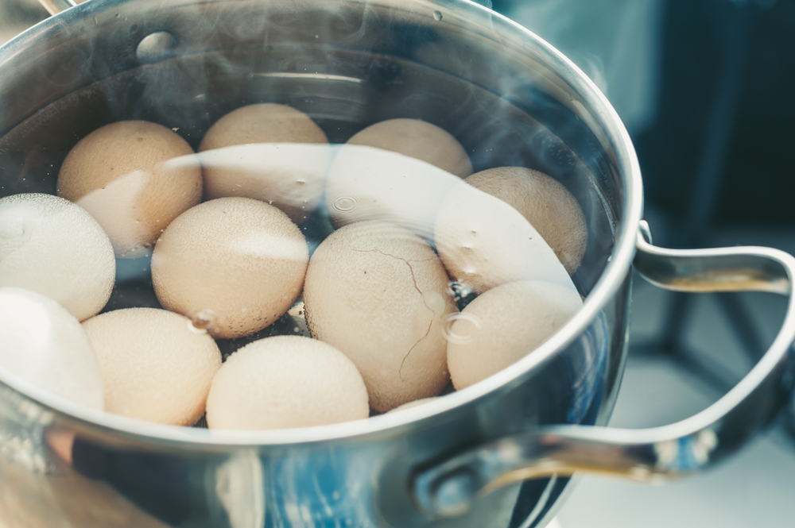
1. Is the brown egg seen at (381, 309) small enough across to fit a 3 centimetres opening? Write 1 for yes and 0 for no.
0
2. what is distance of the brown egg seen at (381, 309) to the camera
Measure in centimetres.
23.6 centimetres.
